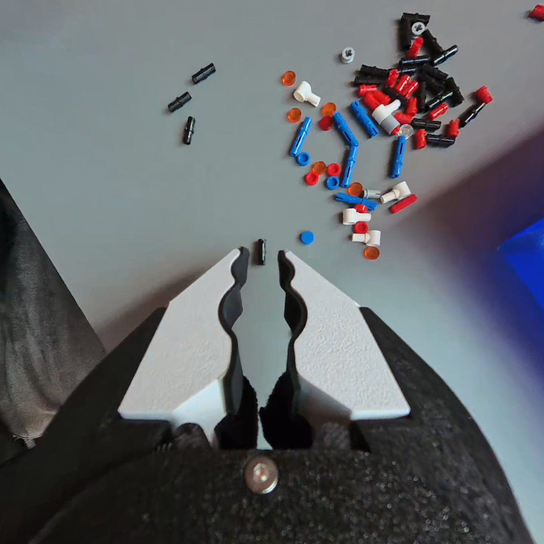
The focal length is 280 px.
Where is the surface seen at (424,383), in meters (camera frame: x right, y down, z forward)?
(0.038, 0.028, 0.070)

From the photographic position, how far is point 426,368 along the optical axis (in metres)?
0.074

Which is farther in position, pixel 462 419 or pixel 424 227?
pixel 424 227

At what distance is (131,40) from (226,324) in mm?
214

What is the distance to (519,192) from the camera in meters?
0.169

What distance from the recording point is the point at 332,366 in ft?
0.241

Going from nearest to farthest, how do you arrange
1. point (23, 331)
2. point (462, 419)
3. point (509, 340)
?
point (462, 419), point (509, 340), point (23, 331)

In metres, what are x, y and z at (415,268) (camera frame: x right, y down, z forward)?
(0.085, -0.001, 0.169)

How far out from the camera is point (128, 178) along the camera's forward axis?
0.604ft

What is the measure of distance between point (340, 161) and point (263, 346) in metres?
0.125

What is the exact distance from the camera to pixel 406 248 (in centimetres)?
17.0

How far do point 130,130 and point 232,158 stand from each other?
7.1 centimetres

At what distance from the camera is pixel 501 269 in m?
0.166

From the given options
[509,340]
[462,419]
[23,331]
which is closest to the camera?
[462,419]

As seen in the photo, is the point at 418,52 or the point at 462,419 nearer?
the point at 462,419

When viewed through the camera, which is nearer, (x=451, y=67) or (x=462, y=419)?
(x=462, y=419)

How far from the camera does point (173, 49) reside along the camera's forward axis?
0.188 m

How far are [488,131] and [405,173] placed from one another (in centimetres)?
5.3

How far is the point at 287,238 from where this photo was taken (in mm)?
175

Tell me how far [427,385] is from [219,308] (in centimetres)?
6.3

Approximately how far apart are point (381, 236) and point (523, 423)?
0.436 feet

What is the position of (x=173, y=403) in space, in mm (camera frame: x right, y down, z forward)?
(-23, 31, 63)

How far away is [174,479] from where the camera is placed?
0.047 metres
